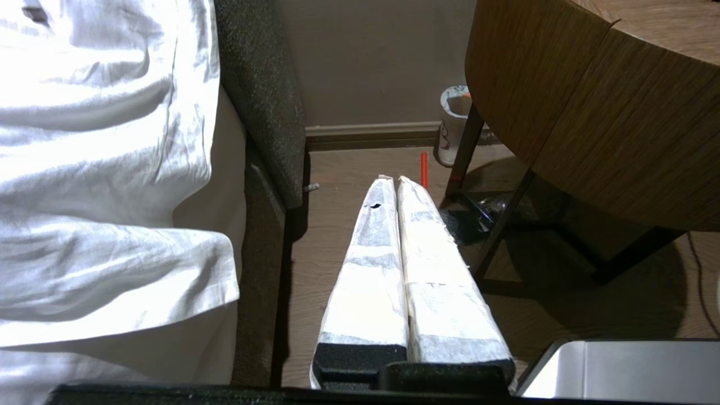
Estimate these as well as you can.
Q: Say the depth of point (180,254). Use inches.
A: 9.6
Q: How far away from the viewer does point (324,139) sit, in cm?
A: 99.0
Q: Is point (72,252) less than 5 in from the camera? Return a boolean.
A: false
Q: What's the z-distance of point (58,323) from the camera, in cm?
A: 20.3
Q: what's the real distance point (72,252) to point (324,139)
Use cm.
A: 82.2
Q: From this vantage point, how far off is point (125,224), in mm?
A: 241
